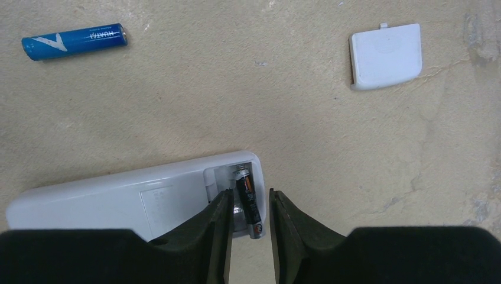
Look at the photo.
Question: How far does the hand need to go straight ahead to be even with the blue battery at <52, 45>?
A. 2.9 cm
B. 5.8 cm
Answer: A. 2.9 cm

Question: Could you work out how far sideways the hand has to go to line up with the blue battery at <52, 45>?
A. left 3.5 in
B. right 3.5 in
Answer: A. left 3.5 in

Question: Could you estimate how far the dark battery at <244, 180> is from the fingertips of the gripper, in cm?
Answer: 1.1 cm

